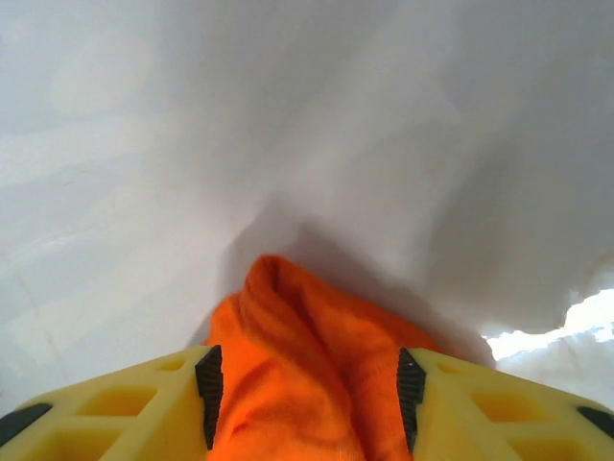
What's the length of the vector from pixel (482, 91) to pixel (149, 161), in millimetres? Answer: 104 mm
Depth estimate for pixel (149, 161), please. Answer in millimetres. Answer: 129 mm
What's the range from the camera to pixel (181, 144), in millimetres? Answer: 119 mm
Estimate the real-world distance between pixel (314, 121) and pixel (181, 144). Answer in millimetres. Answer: 47 mm
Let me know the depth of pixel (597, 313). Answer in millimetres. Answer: 85 mm
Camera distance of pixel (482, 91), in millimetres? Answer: 78 mm
